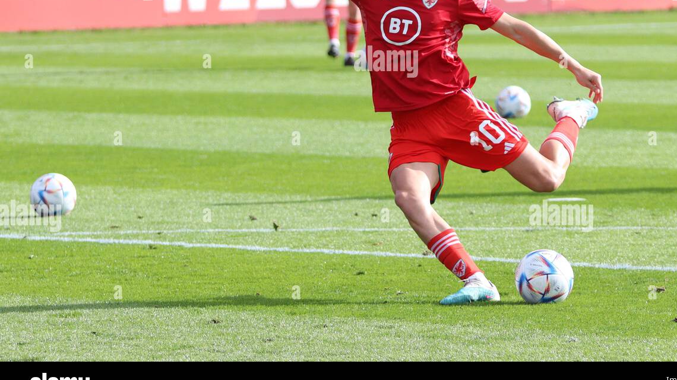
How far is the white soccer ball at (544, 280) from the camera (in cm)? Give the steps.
Edge pixels: (514, 276), (574, 276)
True size ≈ 27.0 cm
Size in pixels = 574 − 514 = 60 px
Focal length ≈ 1540 px
Distance from the camera = focal length × true size ÷ size in pixels = 1540 × 27.0 ÷ 60 = 693.0 cm
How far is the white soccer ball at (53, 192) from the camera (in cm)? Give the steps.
Edge pixels: (29, 194), (76, 194)
True size ≈ 28.6 cm
Size in pixels = 76 − 29 = 47 px
Distance from the camera = focal length × true size ÷ size in pixels = 1540 × 28.6 ÷ 47 = 937.1 cm
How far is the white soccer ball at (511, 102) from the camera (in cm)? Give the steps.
Edge pixels: (495, 102), (531, 102)
True size ≈ 31.4 cm
Size in pixels = 531 − 495 = 36 px
Distance from the camera = focal length × true size ÷ size in pixels = 1540 × 31.4 ÷ 36 = 1343.2 cm
